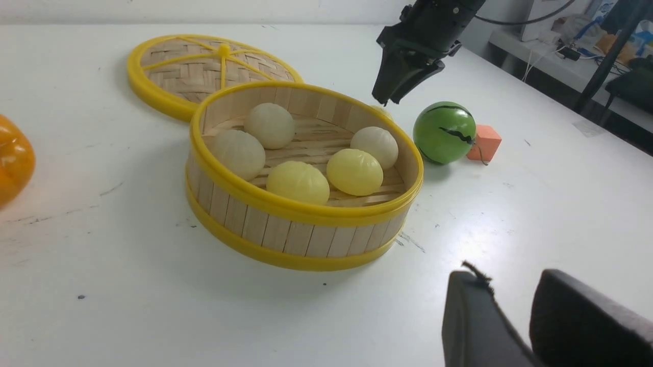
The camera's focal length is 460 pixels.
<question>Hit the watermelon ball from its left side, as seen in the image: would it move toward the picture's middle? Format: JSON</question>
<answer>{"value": "no"}</answer>
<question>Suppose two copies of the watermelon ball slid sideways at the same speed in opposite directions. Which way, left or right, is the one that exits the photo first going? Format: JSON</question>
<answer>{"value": "right"}</answer>
